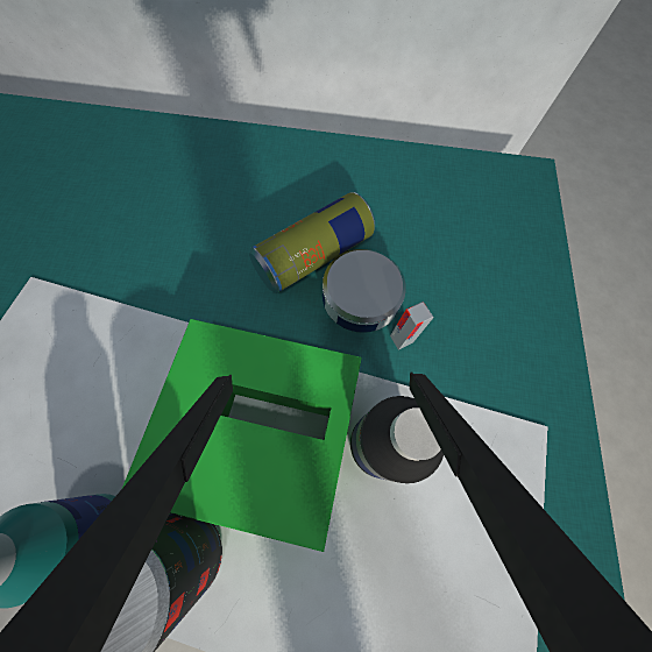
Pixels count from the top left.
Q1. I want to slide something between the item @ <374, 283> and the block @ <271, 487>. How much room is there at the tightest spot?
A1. Approx. 1.7 inches.

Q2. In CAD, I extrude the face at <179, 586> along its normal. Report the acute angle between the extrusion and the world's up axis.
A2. Approx. 90°.

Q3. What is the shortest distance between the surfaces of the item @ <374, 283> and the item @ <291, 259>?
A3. Approx. 0.2 inches.

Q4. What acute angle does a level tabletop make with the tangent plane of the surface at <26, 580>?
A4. Approx. 58°.

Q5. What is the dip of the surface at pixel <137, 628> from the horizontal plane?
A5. Approx. 0°.

